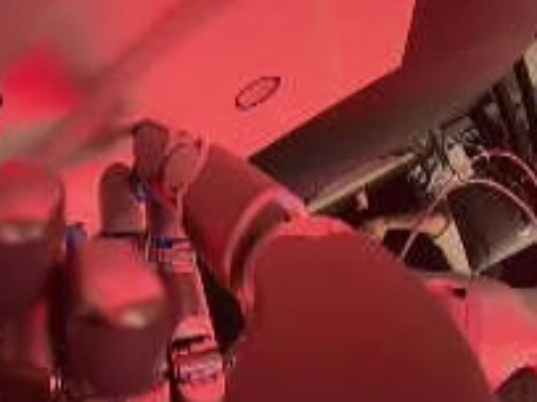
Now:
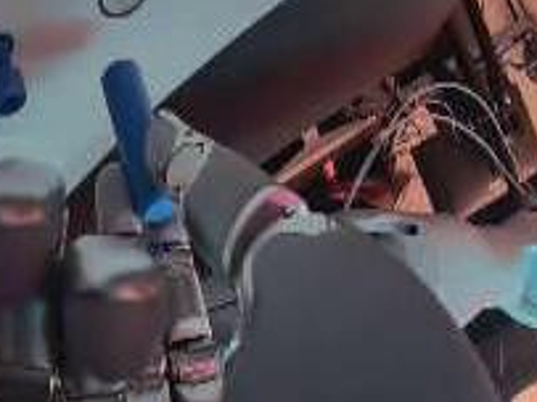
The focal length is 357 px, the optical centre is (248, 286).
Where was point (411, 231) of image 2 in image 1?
[458, 293]
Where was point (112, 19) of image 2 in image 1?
[241, 110]
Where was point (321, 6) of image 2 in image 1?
[395, 85]
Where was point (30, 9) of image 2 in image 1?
[180, 100]
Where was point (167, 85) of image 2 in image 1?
[258, 148]
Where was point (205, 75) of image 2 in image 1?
[288, 138]
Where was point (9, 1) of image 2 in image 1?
[167, 94]
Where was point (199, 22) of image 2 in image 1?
[300, 104]
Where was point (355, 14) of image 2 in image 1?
[421, 87]
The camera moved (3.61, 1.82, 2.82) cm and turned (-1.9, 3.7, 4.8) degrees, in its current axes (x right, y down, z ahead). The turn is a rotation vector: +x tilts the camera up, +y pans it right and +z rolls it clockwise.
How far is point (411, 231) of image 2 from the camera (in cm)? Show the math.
In image 1: (458, 293)
Lens distortion: too large to triangulate
Estimated depth: about 32.4 cm
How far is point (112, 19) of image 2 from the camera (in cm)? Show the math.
In image 1: (241, 110)
Lens distortion: too large to triangulate
Estimated depth: about 12.5 cm
